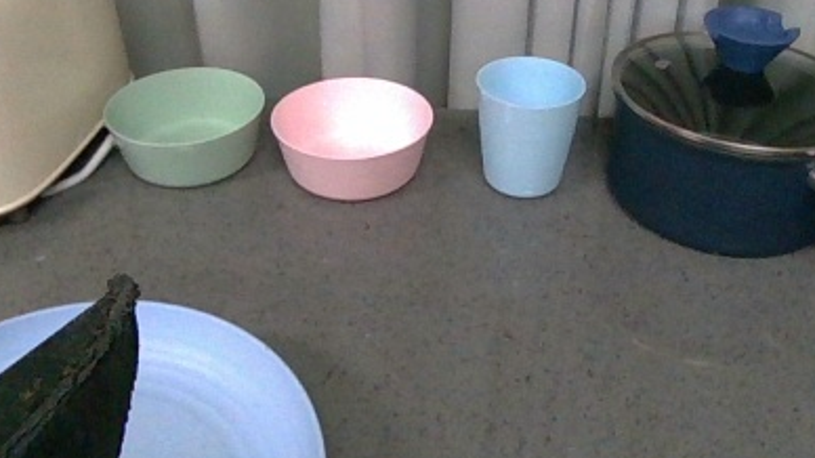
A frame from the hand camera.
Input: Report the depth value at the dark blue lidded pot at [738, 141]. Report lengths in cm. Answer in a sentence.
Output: The range from the camera to the dark blue lidded pot is 50.0 cm.
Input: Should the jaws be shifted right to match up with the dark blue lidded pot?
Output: yes
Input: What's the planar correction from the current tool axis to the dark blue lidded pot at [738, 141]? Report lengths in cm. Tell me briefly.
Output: It's 18.9 cm right and 18.7 cm down.
